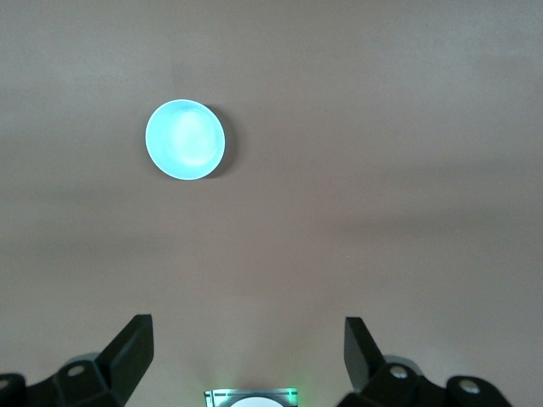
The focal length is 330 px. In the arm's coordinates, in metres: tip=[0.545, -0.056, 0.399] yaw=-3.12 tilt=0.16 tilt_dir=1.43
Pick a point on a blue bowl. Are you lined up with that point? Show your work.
Blue bowl: at (183, 133)
Spot straight below the gripper: (270, 175)
Offset right in the image ≈ -0.139 m
Offset up in the image ≈ 0.072 m
Image right, in the arm's axes = (cos(yaw), sin(yaw)) = (cos(-3.12), sin(-3.12)) = (-1.000, -0.022)
Image up, in the arm's axes = (-sin(yaw), cos(yaw)) = (0.022, -1.000)
Move = offset right * image right + offset up * image up = -0.139 * (-1.000, -0.022) + 0.072 * (0.022, -1.000) = (0.141, -0.069) m
New position = tip + move = (0.545, -0.056) + (0.141, -0.069) = (0.686, -0.125) m
Distance to move = sqrt(0.141^2 + (-0.069)^2) = 0.157 m
Lined up (within 0.02 m)? 0.157 >= 0.02, so no
